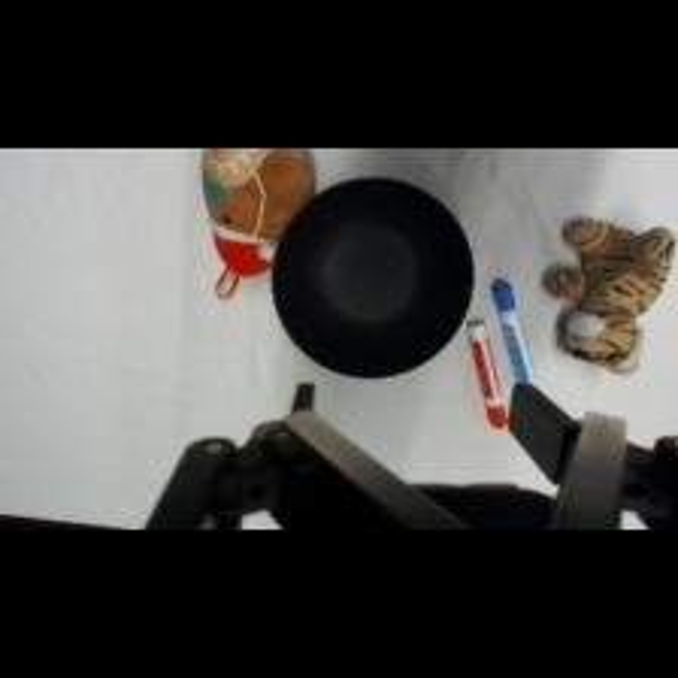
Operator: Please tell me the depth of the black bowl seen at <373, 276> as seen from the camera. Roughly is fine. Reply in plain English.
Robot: The black bowl seen at <373, 276> sits 38 centimetres from the camera.
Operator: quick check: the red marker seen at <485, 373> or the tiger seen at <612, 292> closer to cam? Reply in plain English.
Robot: Depth-wise, of the red marker seen at <485, 373> and the tiger seen at <612, 292>, the nearer is the tiger.
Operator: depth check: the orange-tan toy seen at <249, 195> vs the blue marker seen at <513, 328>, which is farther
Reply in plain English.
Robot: Depth comparison of the orange-tan toy seen at <249, 195> and the blue marker seen at <513, 328>: the farther is the blue marker.
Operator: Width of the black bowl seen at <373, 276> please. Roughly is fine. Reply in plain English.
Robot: From the image, the width of the black bowl seen at <373, 276> is estimated at 18 centimetres.
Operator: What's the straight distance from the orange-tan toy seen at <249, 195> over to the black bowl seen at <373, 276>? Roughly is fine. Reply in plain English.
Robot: The real-world distance between the orange-tan toy seen at <249, 195> and the black bowl seen at <373, 276> is approximately 14 centimetres.
